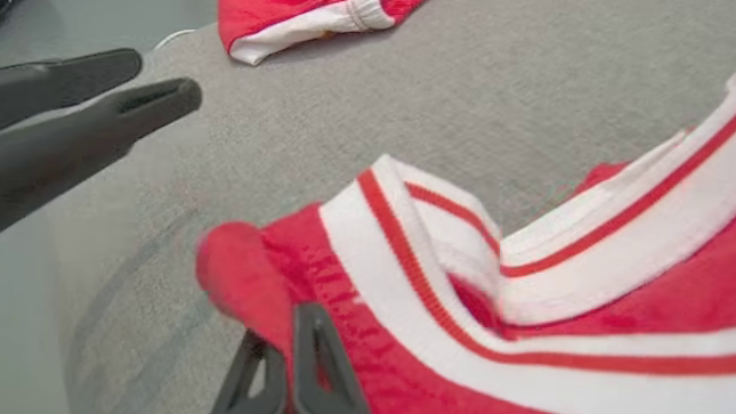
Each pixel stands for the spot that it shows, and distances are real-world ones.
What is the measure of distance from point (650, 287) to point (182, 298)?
0.513 feet

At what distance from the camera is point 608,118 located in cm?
23.7

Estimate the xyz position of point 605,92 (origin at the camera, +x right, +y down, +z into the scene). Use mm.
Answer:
(94, -45, 250)

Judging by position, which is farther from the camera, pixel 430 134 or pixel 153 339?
pixel 430 134

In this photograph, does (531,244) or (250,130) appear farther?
(250,130)

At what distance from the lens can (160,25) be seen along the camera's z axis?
1.476 metres

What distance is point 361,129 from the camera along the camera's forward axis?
0.868 feet

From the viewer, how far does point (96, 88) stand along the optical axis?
193 millimetres

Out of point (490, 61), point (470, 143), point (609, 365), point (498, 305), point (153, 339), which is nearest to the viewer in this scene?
point (609, 365)

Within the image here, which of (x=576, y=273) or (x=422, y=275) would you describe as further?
(x=576, y=273)

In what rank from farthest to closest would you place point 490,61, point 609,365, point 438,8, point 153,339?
point 438,8
point 490,61
point 153,339
point 609,365

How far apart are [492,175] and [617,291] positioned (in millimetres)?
82

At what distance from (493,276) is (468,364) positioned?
37 mm

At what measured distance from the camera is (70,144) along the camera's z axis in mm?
143

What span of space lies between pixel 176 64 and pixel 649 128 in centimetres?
28.3

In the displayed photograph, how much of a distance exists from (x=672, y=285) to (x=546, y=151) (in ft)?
0.297

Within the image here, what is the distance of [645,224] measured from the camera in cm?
16.0

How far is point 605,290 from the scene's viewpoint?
5.85 inches

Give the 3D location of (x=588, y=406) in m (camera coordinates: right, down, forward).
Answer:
(0.046, 0.042, 0.122)

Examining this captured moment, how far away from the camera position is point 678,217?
0.158m

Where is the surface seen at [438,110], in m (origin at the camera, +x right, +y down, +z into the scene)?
(0.030, -0.042, 0.264)

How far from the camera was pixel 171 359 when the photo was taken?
0.191 m

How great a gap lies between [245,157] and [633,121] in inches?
6.38
